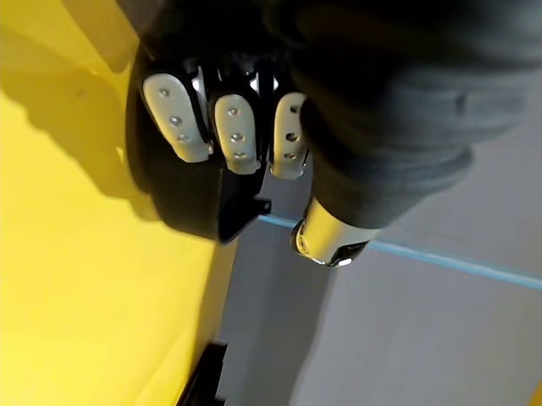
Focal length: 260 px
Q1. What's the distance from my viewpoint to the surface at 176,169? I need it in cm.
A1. The depth is 12.9 centimetres.

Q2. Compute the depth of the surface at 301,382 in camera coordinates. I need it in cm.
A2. About 79.9 centimetres from the camera.

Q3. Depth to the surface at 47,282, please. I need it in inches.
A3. 4.2 inches or so.

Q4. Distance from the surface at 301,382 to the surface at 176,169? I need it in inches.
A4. About 34.7 inches.

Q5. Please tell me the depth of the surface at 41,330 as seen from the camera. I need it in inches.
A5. Its depth is about 4.3 inches.

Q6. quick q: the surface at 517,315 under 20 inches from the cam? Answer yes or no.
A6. no

